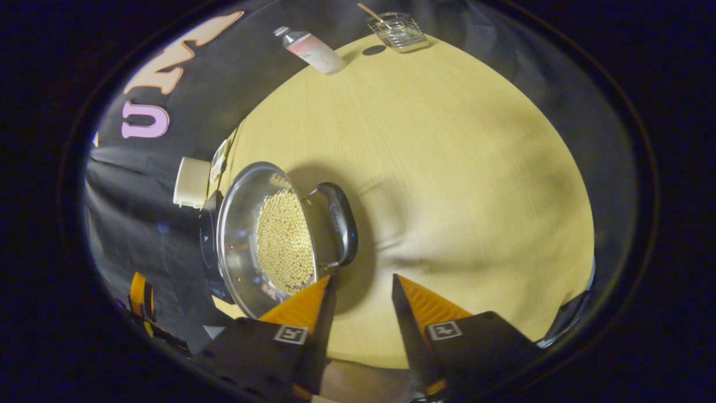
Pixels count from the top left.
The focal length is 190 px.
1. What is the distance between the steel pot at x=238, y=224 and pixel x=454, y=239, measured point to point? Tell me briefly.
Approximately 35.5 centimeters.
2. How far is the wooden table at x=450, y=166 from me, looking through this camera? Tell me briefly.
Depth: 17.1 centimeters.
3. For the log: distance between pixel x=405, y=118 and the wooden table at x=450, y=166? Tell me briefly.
9.4 centimeters or so.
